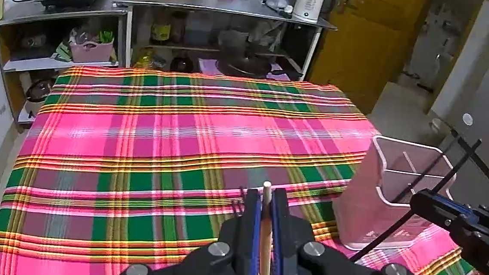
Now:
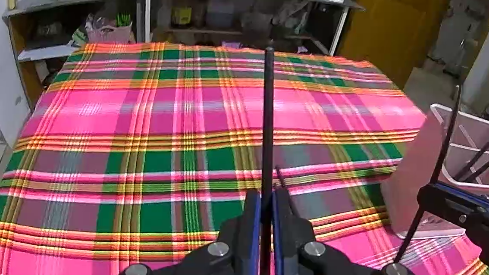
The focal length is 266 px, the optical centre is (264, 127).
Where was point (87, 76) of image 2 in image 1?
[76, 100]
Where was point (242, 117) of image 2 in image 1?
[211, 143]
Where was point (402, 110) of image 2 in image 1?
[361, 133]
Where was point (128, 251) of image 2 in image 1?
[119, 256]
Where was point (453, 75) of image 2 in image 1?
[427, 89]
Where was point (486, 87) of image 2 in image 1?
[459, 101]
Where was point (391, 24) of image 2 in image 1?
[364, 43]
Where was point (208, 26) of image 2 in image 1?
[186, 43]
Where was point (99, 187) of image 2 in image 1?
[92, 202]
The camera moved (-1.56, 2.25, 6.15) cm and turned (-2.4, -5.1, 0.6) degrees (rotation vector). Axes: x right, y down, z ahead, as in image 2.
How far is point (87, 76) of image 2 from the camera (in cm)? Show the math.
In image 1: (76, 100)
Lens distortion: too large to triangulate
Estimated depth ≈ 39.8 cm
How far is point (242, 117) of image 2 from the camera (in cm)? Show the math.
In image 1: (211, 143)
Lens distortion: small
Corrected for the turn = (211, 143) rotated by (2.4, 5.1, -0.6) degrees = (235, 132)
Shift in y = 132 - 117 = 15 px
Pixels from centre = 132 - 127 = 5 px
Depth = (focal length × move down - pixels from centre × move ahead) / shift = (266 × 2.25 - 5 × 6.15) / 15 = (598.5 - 30.75) / 15 = 567.75 / 15 = 37.9 cm
